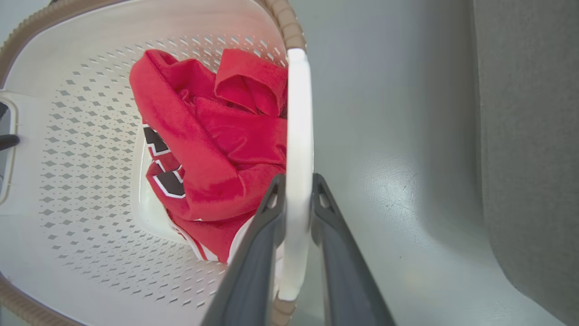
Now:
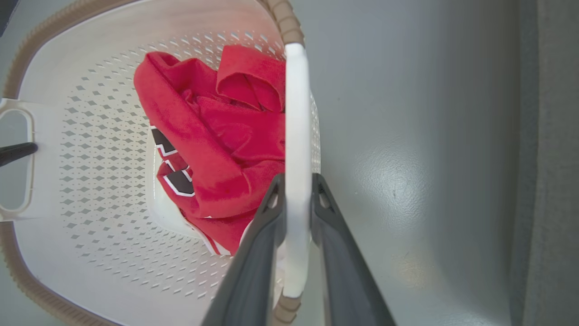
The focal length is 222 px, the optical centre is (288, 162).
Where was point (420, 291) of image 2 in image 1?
[421, 264]
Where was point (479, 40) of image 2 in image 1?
[464, 55]
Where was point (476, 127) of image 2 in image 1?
[463, 124]
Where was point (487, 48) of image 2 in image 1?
[470, 61]
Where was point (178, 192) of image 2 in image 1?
moved
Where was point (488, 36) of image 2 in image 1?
[471, 52]
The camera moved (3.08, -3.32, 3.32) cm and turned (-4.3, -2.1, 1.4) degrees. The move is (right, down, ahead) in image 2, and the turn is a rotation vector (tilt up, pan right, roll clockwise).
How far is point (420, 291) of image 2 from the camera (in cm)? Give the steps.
Same point in image 1: (421, 264)
Lens distortion: small
Without the rotation = (421, 264) rotated by (4.3, 2.1, -1.4) degrees = (430, 243)
Parallax in y = 243 - 291 = -48 px
Pixels from centre = 243 - 162 = 81 px
Depth = (focal length · move down - pixels from centre · move ahead) / parallax = (222 · (-3.32) - 81 · 3.32) / (-48) = (-737.04 - 268.92) / (-48) = -1005.96 / (-48) = 21.0 cm
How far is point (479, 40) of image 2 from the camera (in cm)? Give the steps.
Same point in image 1: (464, 55)
Lens distortion: too large to triangulate
Estimated depth ≈ 19.4 cm
